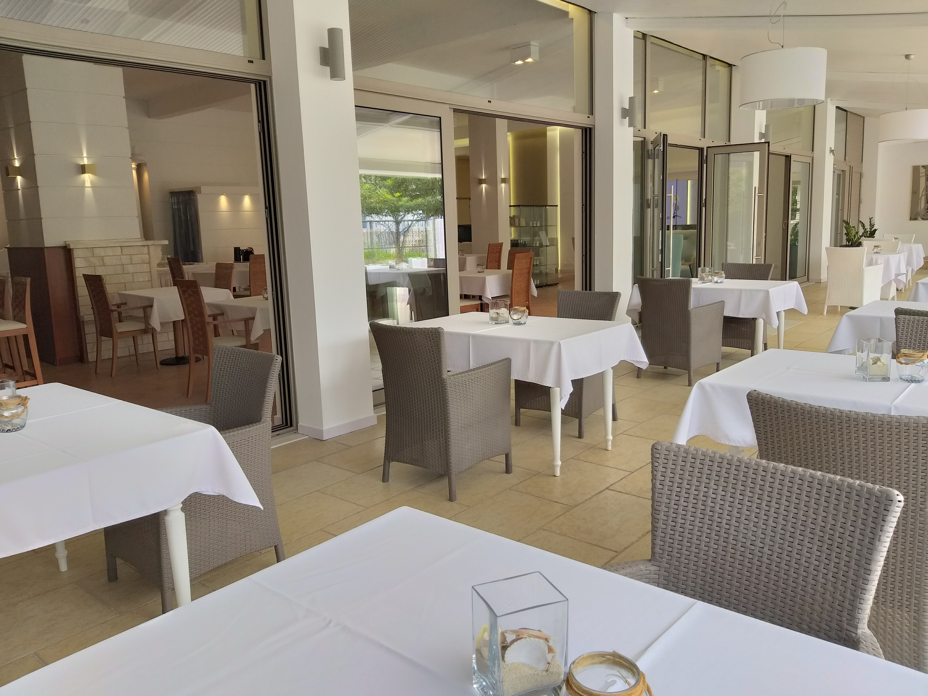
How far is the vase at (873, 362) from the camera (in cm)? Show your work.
Endpoints: (873, 338), (873, 381)
True span ~ 15.5 cm
Apparent span = 381 - 338 = 43 px
Focal length ~ 700 px
Depth = focal length * true span / apparent span = 700 * 15.5 / 43 = 252.3 cm
